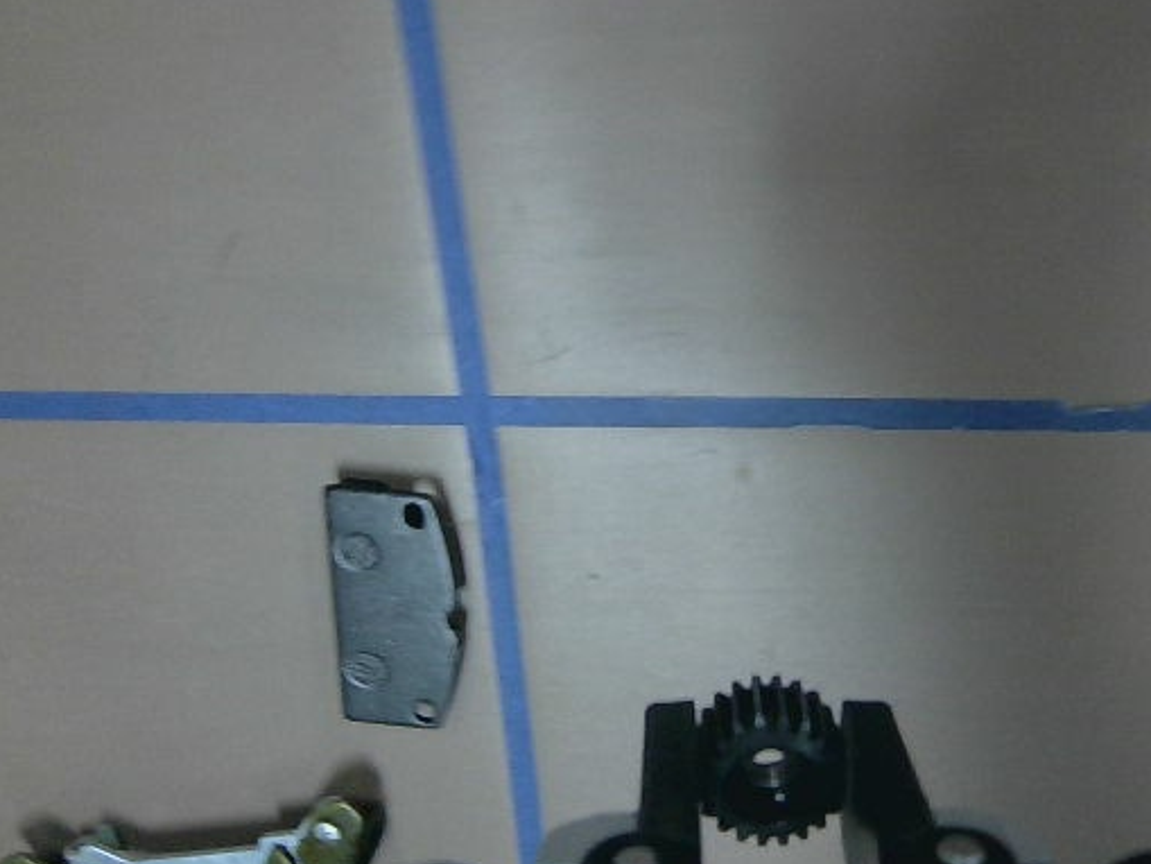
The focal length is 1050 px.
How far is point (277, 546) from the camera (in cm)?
35.2
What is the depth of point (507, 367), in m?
0.322
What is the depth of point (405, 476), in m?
0.339
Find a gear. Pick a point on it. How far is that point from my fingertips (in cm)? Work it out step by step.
Where the fingertips would meet: at (768, 767), depth ~ 16.0 cm
Gear: at (767, 736), depth ~ 14.9 cm
Ahead = object depth - fingertip depth = 14.9 - 16.0 = -1.1 cm
Right of the fingertips ~ -0.1 cm
Down from the fingertips ~ -0.9 cm
Straight-line distance = sqrt(ahead**2 + right**2 + down**2) = sqrt((-1.1)**2 + (-0.1)**2 + (-0.9)**2) = 1.4 cm
